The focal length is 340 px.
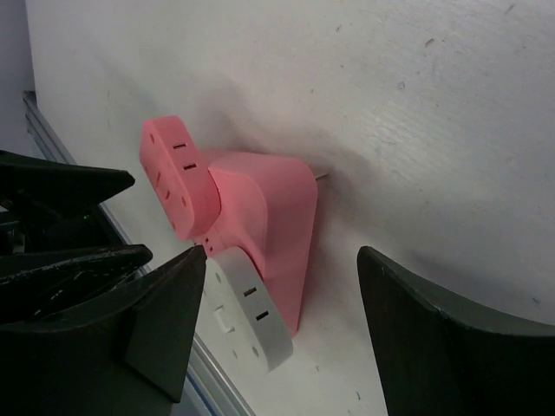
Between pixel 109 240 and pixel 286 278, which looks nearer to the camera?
pixel 286 278

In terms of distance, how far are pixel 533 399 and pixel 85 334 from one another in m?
0.073

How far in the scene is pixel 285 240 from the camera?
0.532 feet

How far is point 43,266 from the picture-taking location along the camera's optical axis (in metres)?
0.169

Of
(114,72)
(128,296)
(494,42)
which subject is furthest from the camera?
(114,72)

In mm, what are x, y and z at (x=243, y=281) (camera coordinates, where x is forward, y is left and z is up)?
(163, 20, -32)

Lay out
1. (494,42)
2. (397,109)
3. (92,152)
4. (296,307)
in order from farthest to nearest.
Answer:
(92,152)
(296,307)
(397,109)
(494,42)

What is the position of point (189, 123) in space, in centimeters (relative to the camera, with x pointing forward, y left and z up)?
(25.7, 7.2, 6.8)

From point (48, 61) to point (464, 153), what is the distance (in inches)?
20.91

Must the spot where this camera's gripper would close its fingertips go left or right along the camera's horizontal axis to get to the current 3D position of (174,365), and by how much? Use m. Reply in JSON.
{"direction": "left", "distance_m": 0.034}

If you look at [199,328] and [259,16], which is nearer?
[259,16]

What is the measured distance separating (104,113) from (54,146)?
0.218 meters

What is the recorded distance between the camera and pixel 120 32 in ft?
0.970

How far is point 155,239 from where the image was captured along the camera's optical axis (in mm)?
353

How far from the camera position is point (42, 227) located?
0.241 m

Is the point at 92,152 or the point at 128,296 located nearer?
the point at 128,296

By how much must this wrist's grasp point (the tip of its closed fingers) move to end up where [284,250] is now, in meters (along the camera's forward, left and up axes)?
(0.015, -0.001, 0.000)

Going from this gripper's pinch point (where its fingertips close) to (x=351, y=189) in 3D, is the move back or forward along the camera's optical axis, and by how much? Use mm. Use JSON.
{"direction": "forward", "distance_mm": 23}

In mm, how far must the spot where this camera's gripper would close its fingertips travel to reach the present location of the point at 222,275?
33

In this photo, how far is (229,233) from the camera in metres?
0.178

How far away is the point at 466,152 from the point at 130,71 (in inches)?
11.30

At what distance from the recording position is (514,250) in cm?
12.8

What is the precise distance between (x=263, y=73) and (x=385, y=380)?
0.539 feet

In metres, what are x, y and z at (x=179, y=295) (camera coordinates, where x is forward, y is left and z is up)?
(0.112, 0.035, -0.027)

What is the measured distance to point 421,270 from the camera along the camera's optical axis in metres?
0.157

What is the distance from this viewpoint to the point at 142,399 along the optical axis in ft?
0.277

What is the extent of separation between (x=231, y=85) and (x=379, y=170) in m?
0.113
